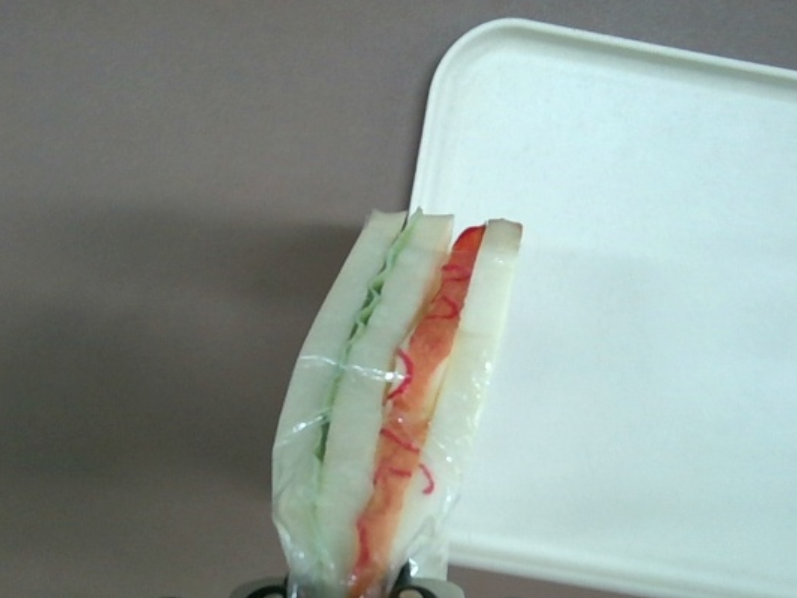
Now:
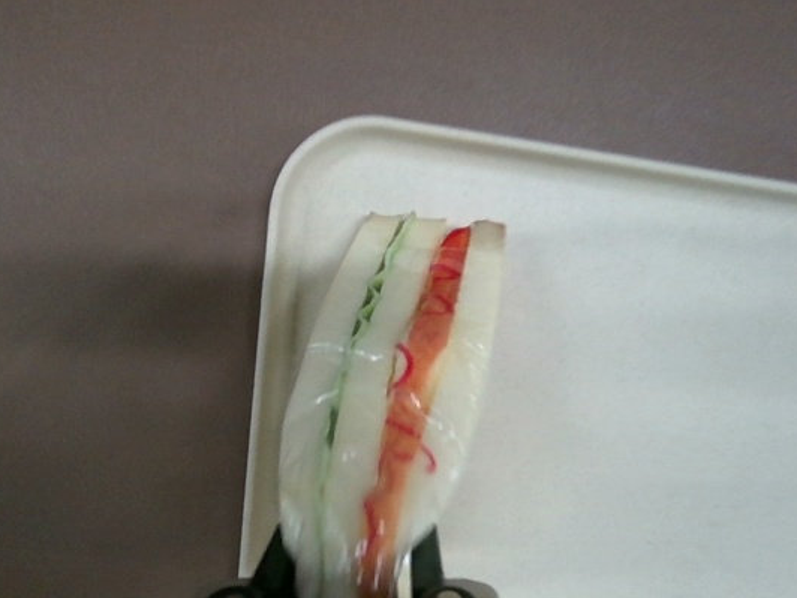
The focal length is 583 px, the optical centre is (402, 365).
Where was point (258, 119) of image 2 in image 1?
[420, 20]
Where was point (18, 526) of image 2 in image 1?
[214, 348]
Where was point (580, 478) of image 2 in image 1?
[656, 331]
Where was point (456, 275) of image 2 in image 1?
moved
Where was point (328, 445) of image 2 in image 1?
moved
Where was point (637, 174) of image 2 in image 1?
[728, 71]
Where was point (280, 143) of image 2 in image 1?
[436, 41]
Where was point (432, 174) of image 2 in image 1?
[556, 69]
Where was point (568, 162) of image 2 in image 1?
[670, 60]
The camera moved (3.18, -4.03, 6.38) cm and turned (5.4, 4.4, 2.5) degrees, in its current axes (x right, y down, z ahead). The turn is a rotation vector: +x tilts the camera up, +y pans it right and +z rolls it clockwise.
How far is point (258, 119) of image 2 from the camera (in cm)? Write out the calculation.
Match in image 1: (420, 20)
Lens distortion: small
With the camera's turn undone = (420, 20) rotated by (-5.4, -4.4, -2.5) degrees = (362, 91)
Parallax in x = 362 − 258 = 104 px
Pixels from centre = 362 − 402 = -40 px
Depth = (focal length × move right − pixels from centre × move ahead) / parallax = (583 × 3.18 − (-40) × 6.38) / 104 = (1853.94 − (-255.2)) / 104 = 2109.14 / 104 = 20.3 cm
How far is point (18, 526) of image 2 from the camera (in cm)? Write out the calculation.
Match in image 1: (214, 348)
Lens distortion: small
With the camera's turn undone = (214, 348) rotated by (-5.4, -4.4, -2.5) degrees = (163, 413)
Parallax in x = 163 − 18 = 145 px
Pixels from centre = 163 − 402 = -239 px
Depth = (focal length × move right − pixels from centre × move ahead) / parallax = (583 × 3.18 − (-239) × 6.38) / 145 = (1853.94 − (-1524.82)) / 145 = 3378.76 / 145 = 23.3 cm
